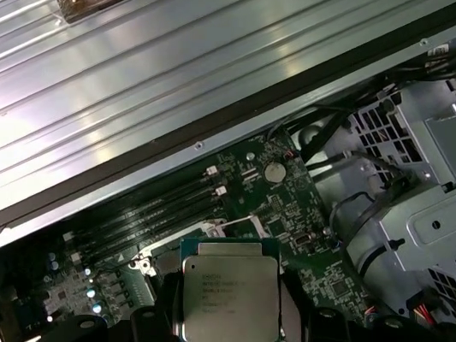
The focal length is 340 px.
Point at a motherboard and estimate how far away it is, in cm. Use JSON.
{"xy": [107, 256], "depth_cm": 32.3}
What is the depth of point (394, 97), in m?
0.257
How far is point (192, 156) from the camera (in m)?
0.184
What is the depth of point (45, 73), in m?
0.383
